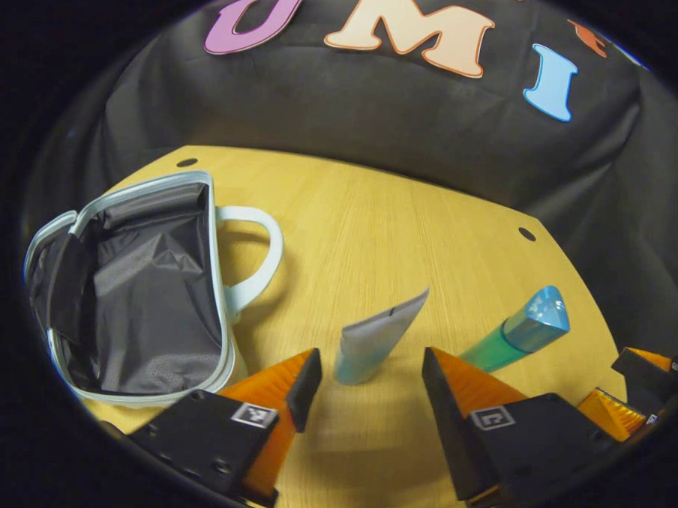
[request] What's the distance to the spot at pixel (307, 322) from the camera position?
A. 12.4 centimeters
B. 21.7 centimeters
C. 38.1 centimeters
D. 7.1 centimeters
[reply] B.
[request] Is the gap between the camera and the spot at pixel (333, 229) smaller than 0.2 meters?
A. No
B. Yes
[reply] A.
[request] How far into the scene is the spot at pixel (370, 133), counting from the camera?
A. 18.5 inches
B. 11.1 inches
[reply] A.
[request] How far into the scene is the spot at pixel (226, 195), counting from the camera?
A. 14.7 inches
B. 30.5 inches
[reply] A.
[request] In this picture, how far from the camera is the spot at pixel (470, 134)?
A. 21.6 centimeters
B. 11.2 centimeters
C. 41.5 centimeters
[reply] C.
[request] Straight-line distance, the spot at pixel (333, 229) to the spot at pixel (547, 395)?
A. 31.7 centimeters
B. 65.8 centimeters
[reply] A.
